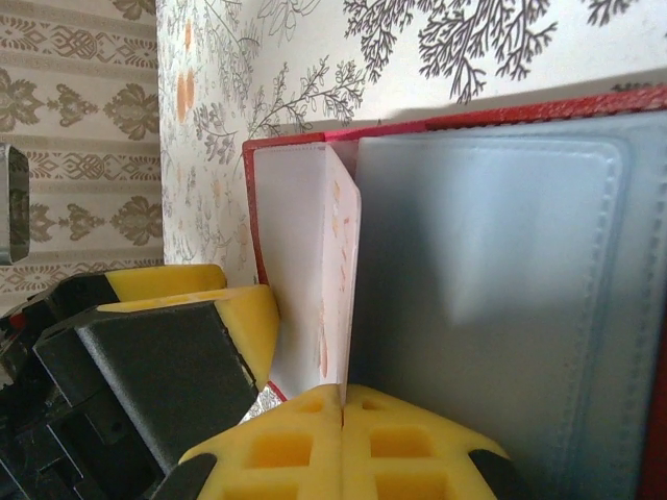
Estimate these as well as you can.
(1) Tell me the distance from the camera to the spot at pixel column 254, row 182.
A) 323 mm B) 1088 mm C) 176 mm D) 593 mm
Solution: C)
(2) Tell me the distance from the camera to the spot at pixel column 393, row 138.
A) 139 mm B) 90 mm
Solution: B)
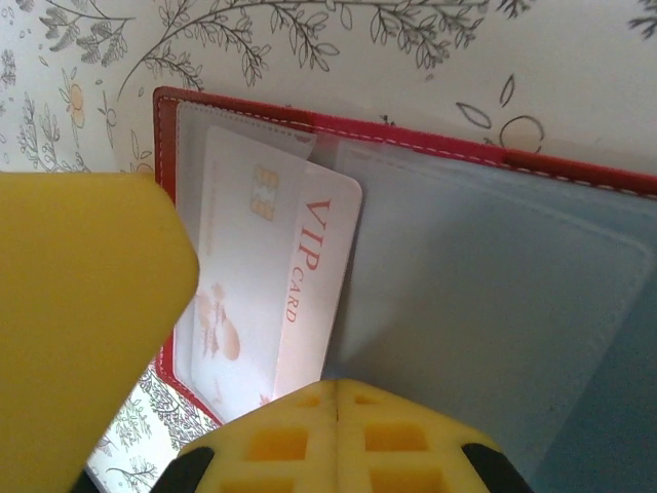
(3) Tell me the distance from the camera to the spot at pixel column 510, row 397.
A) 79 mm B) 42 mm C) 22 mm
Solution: A)
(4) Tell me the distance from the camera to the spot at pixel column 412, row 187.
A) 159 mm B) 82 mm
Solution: B)
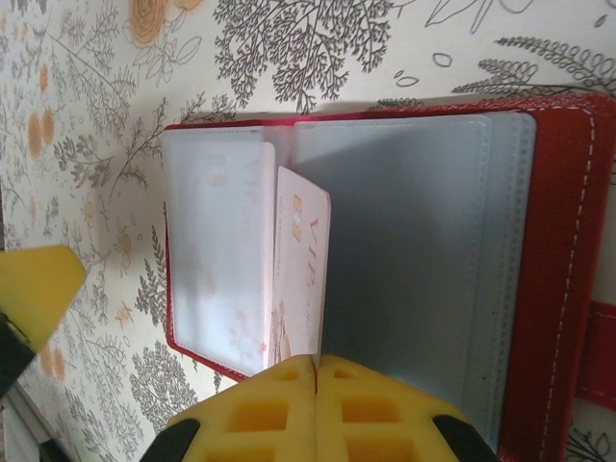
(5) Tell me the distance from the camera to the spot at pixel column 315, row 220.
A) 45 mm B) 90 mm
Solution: B)
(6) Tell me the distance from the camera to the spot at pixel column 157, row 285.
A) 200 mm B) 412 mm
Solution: A)
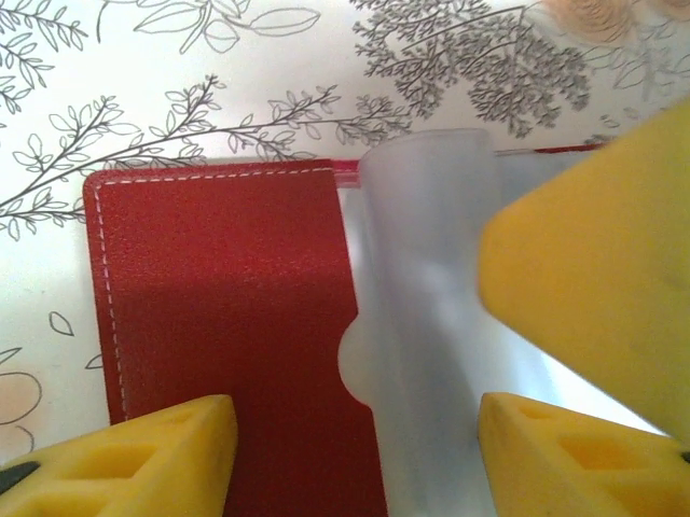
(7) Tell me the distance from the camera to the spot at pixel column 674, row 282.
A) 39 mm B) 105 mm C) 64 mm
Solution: A)
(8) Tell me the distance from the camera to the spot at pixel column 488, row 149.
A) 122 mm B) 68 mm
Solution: A)
